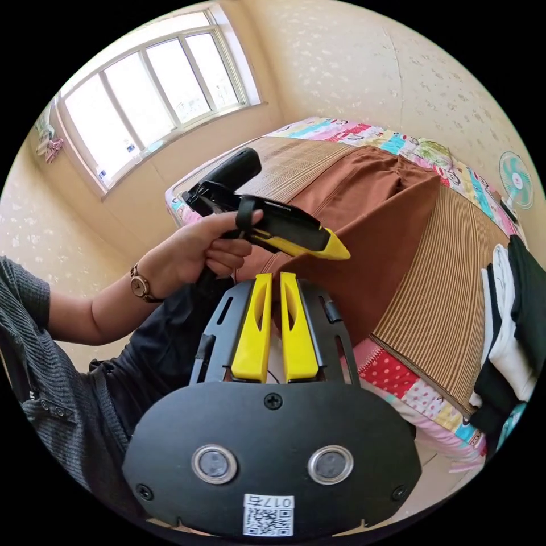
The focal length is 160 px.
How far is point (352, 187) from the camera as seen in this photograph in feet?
1.54

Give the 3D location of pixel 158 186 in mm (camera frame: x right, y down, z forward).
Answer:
(-1101, -902, 1140)

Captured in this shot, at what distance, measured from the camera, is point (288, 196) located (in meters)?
0.52

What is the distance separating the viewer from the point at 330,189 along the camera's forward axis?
1.604ft

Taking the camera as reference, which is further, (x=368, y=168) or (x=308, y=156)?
(x=308, y=156)

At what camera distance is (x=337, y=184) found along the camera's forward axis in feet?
1.60

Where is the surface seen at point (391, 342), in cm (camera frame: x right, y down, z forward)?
(23.0, 12.1, 25.1)

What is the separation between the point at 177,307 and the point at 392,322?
52.4 centimetres

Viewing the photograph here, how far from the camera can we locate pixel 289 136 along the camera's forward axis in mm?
920

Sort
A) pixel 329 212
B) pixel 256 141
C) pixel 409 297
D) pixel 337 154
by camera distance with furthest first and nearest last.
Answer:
pixel 256 141
pixel 337 154
pixel 329 212
pixel 409 297

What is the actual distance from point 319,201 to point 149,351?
654 millimetres

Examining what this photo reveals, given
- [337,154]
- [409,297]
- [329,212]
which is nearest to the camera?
[409,297]

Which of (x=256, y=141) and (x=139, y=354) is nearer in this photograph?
(x=139, y=354)

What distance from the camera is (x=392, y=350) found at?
9.68 inches

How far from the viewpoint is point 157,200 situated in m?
1.21

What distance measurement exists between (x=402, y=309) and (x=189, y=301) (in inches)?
20.57

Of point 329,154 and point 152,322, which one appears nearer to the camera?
point 152,322

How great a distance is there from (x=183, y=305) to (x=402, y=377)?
1.794ft

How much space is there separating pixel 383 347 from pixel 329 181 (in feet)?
1.85

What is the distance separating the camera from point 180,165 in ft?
3.79

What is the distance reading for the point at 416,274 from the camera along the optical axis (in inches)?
11.58

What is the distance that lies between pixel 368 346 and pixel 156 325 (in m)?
0.51

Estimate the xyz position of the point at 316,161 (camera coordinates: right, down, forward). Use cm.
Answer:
(20.4, -56.7, 62.4)
